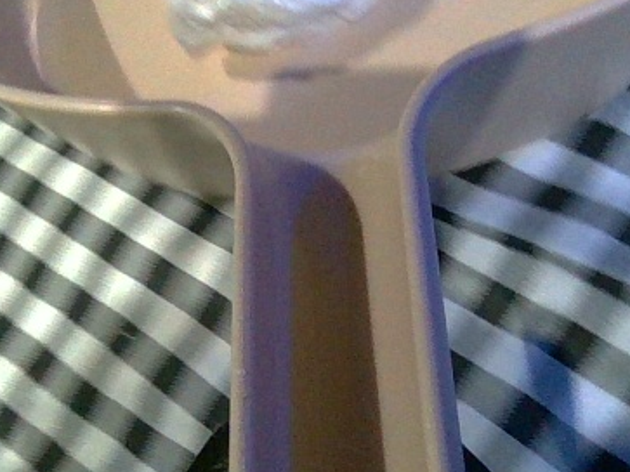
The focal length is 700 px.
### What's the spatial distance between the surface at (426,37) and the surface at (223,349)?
about 0.093 m

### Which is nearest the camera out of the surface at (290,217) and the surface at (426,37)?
the surface at (290,217)

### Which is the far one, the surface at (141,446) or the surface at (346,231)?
the surface at (141,446)

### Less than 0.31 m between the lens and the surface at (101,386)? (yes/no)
yes

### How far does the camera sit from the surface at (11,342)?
about 0.204 m

